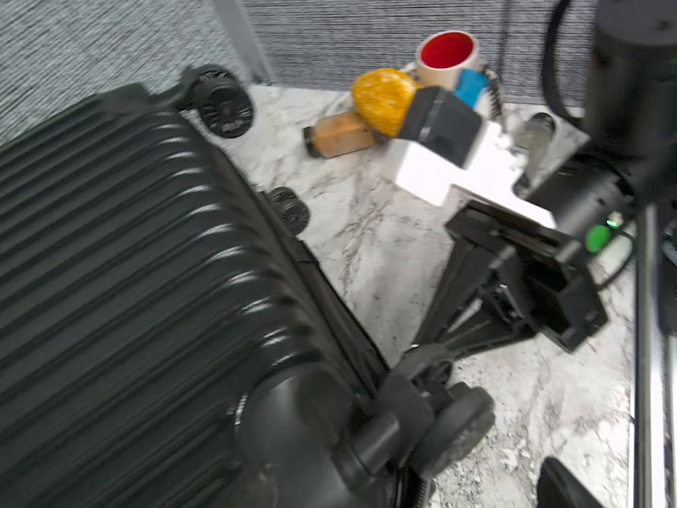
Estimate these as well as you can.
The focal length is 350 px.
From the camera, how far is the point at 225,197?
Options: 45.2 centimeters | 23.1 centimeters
23.1 centimeters

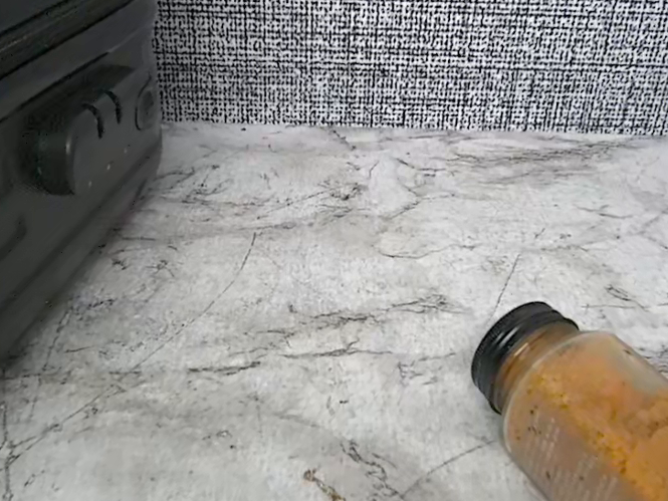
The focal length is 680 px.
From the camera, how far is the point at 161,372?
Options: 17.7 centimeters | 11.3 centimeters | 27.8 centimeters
27.8 centimeters

